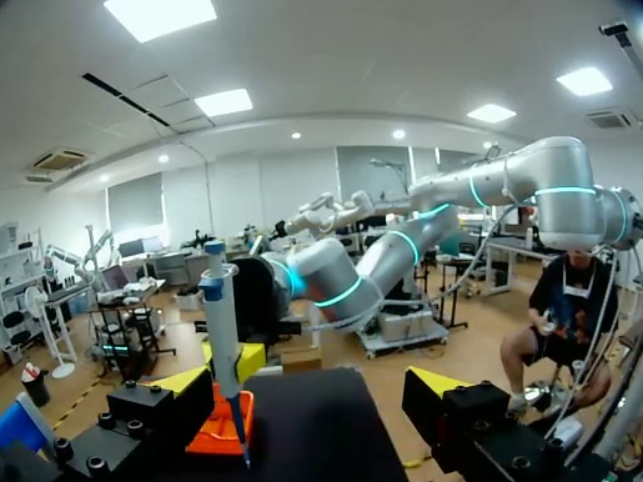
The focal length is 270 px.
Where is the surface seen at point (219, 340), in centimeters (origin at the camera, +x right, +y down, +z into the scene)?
(-8.6, 8.2, 20.0)

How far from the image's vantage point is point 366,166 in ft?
17.52

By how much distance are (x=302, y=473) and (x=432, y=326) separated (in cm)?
219.2

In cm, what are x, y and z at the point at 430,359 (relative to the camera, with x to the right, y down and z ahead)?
(89.9, 92.7, 186.8)

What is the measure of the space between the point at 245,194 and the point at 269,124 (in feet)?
6.50

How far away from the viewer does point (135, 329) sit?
2113 millimetres

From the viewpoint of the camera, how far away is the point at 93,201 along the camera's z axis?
4418 mm

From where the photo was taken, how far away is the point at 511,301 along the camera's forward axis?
277.6cm

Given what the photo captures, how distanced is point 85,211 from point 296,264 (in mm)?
6361

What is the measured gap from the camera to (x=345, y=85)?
2668 mm

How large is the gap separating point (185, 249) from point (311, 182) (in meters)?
2.72

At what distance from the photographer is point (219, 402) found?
19.24 inches

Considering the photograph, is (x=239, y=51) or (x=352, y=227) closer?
(x=239, y=51)

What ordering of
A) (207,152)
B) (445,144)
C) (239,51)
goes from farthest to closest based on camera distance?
(445,144) > (207,152) > (239,51)

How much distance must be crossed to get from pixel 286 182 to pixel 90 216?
459.3cm

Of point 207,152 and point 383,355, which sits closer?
point 383,355

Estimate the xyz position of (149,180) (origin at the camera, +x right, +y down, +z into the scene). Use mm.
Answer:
(-3756, -1466, 4876)

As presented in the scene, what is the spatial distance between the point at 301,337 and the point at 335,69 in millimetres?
2705

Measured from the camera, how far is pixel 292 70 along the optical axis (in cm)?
221.8

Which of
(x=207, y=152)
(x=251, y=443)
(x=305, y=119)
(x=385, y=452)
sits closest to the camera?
(x=385, y=452)

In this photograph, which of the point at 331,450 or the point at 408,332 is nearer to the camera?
the point at 331,450

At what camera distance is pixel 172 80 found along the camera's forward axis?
6.084ft

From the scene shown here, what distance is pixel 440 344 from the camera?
2078 mm
